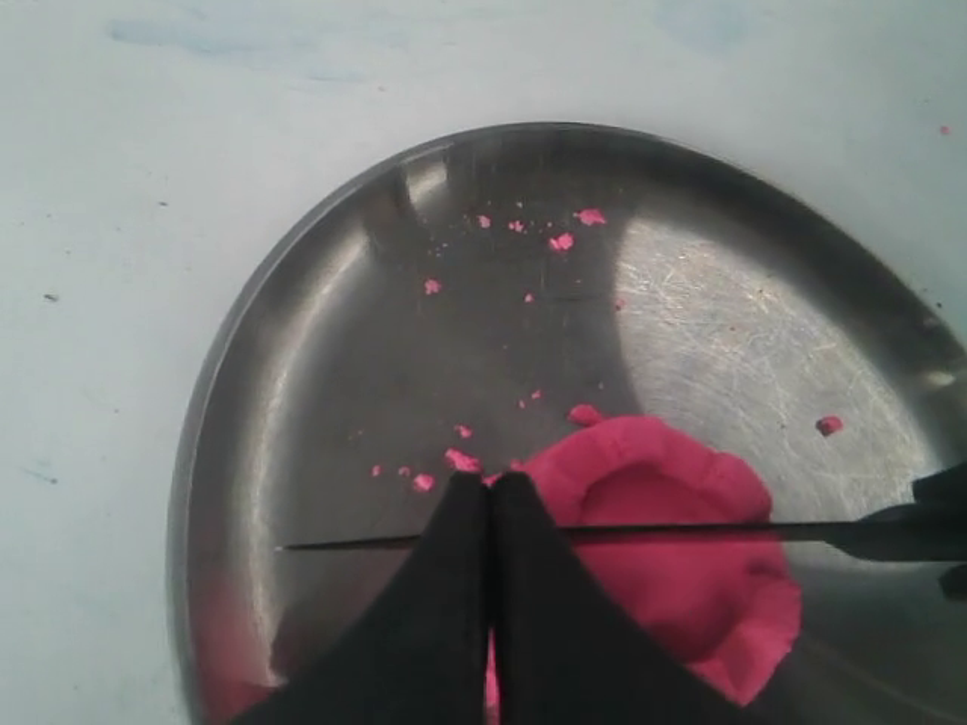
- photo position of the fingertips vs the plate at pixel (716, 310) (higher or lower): lower
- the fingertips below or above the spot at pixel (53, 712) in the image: above
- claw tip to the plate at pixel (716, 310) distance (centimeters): 16.1
